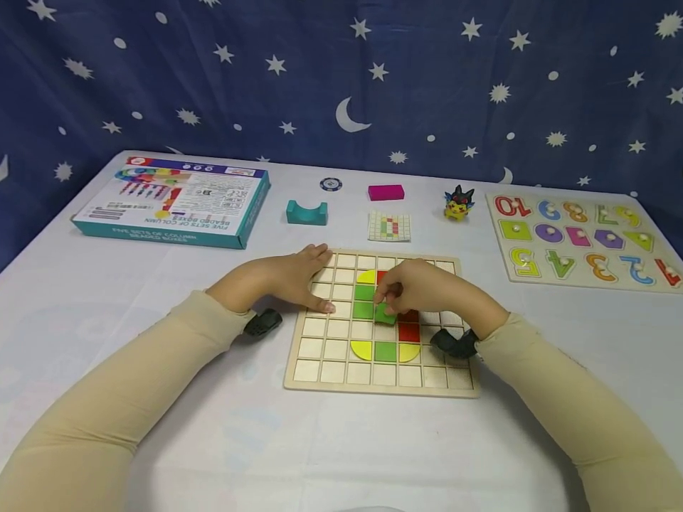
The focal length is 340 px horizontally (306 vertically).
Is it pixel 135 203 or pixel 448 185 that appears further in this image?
pixel 448 185

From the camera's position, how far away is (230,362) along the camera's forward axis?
0.398 m

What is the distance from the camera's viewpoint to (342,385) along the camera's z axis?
38.3 cm

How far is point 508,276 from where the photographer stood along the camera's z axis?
48.7cm

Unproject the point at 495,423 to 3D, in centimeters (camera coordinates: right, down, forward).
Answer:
(16.5, 20.1, 35.0)

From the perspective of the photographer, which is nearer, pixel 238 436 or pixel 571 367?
pixel 571 367

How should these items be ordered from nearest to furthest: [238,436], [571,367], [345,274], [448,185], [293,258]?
1. [571,367]
2. [238,436]
3. [293,258]
4. [345,274]
5. [448,185]

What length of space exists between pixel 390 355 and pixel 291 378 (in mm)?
117

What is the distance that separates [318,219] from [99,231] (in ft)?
0.984

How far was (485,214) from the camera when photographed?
1.896 ft

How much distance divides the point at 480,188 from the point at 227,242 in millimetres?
461

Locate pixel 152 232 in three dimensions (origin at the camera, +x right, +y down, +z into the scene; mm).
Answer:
(-259, -36, 502)

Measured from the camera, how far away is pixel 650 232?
0.556 m

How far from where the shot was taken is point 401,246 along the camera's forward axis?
52.6 centimetres

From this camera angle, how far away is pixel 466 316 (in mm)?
328

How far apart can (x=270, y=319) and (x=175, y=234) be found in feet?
0.686

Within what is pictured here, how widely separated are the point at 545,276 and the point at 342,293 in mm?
310

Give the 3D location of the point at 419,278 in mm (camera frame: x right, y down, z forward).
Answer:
(82, 26, 352)

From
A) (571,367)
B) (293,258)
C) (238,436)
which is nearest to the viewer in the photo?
(571,367)

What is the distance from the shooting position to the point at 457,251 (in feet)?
1.700

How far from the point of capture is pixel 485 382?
0.380 m

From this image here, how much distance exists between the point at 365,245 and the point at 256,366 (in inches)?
9.47

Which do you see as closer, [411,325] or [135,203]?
[411,325]
